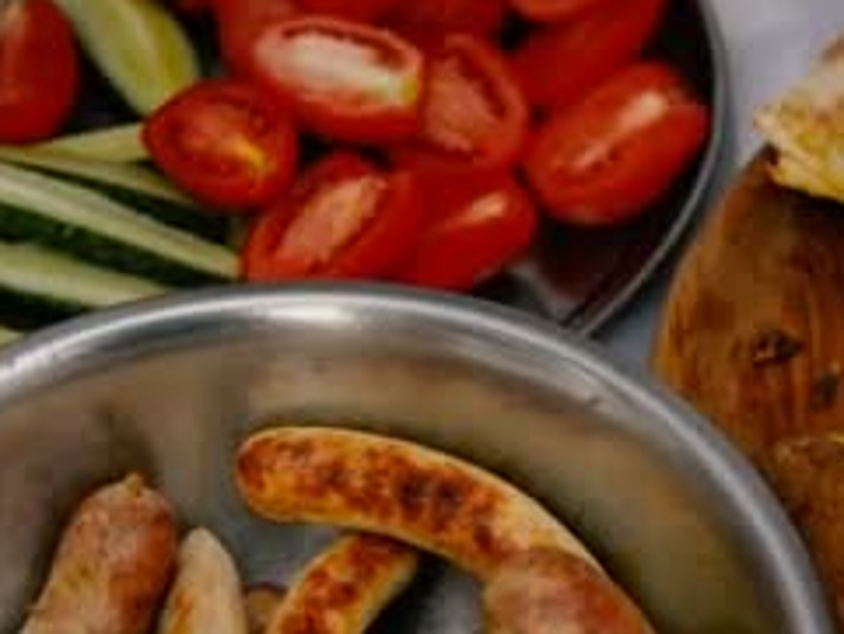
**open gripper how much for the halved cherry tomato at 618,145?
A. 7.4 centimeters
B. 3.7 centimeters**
B.

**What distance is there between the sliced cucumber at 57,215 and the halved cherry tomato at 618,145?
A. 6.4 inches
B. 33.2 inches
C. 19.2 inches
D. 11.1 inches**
A.

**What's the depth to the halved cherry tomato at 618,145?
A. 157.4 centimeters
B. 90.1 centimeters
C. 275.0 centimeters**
B.

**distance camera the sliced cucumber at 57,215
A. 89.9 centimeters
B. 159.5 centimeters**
A.

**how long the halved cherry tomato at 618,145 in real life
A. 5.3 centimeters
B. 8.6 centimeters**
A.

